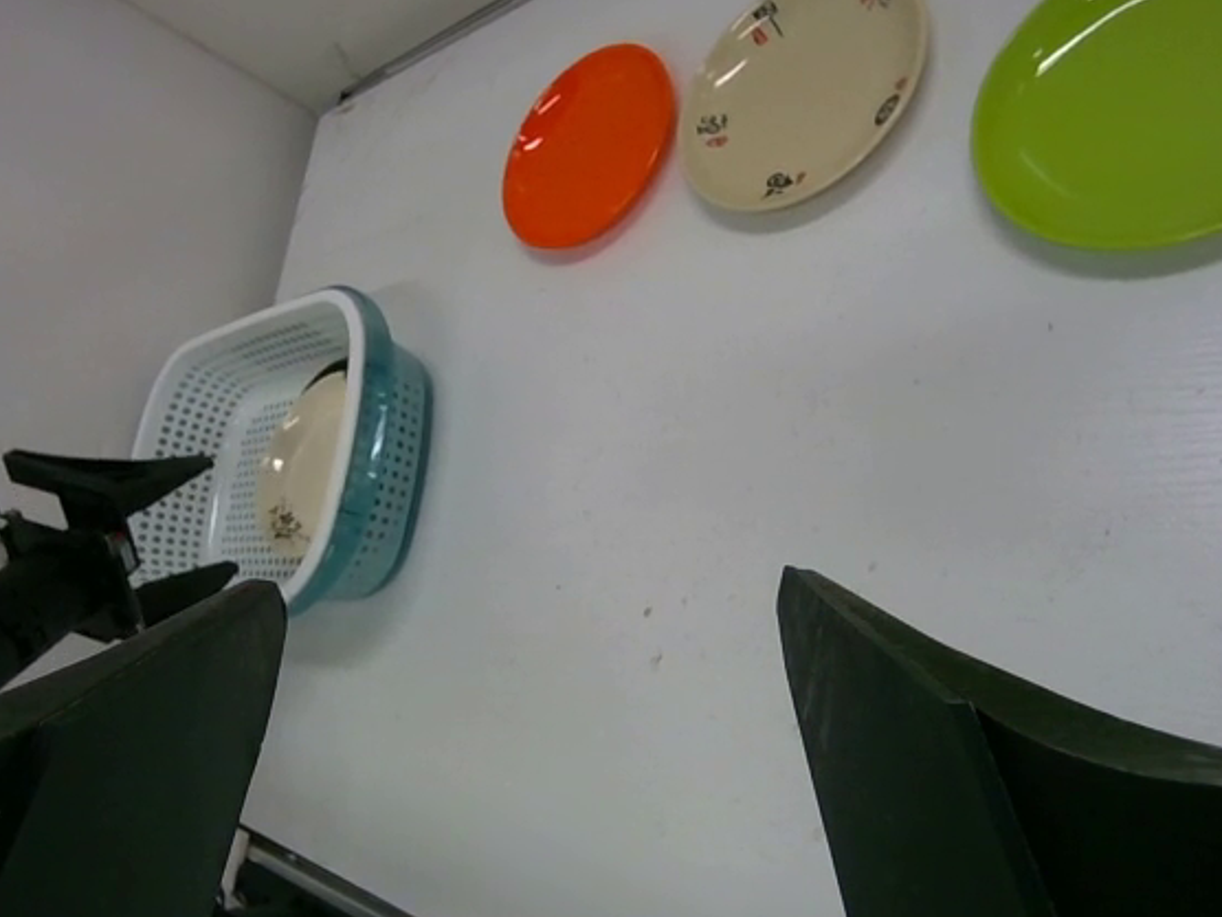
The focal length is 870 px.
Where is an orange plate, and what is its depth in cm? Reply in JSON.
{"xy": [592, 139], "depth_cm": 59.3}
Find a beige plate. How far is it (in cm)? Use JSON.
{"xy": [807, 80], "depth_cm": 48.6}
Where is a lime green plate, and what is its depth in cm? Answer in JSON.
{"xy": [1115, 139], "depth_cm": 36.4}
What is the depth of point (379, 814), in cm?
57.9
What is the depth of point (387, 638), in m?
0.619
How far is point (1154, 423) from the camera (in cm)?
33.4
